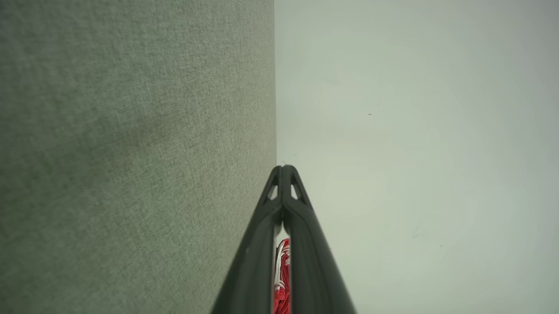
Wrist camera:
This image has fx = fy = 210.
Prompt: Could you estimate how far the spot at pixel (433, 83) is from the camera?
Options: 139.7 centimetres | 92.3 centimetres | 40.3 centimetres | 60.9 centimetres
Response: 40.3 centimetres

Prompt: More than 70 centimetres between the camera and the spot at pixel (434, 136)?
Options: No | Yes
Response: No

Prompt: Estimate how far from the lens the spot at pixel (389, 58) is.
Options: 64.6 centimetres | 39.5 centimetres | 24.1 centimetres | 14.7 centimetres
Response: 39.5 centimetres

Prompt: dist the spot at pixel (389, 58) to the spot at pixel (434, 136)?
Options: 35.9 centimetres | 18.0 centimetres | 71.6 centimetres
Response: 18.0 centimetres

